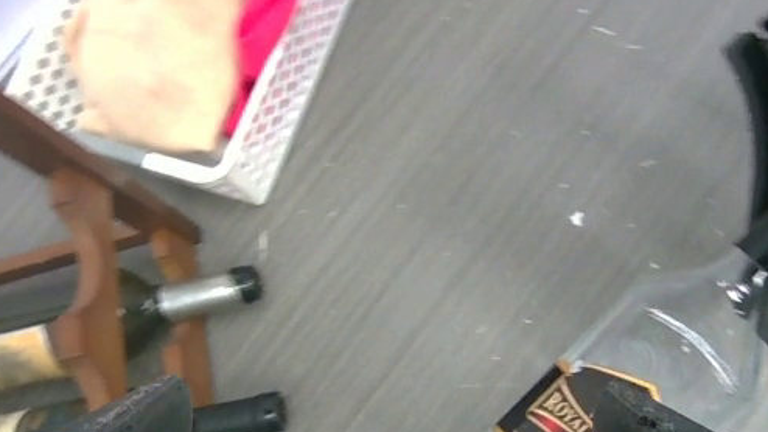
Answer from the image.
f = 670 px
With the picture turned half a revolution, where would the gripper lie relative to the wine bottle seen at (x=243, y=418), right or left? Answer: left
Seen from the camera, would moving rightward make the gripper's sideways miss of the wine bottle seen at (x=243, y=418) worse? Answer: yes
